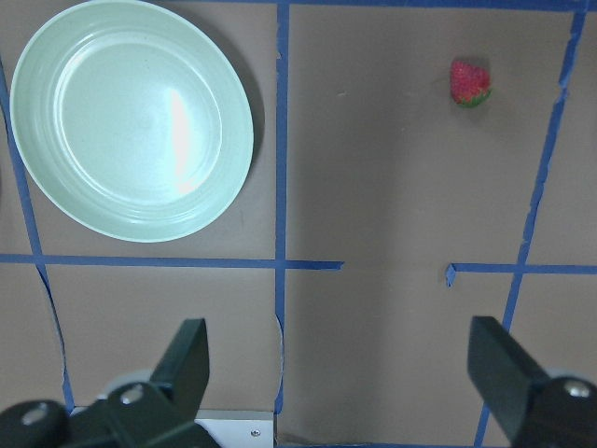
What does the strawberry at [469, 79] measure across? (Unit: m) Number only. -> 0.03
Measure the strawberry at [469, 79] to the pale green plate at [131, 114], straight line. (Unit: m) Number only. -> 0.28
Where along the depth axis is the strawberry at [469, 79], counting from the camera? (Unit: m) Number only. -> 0.35
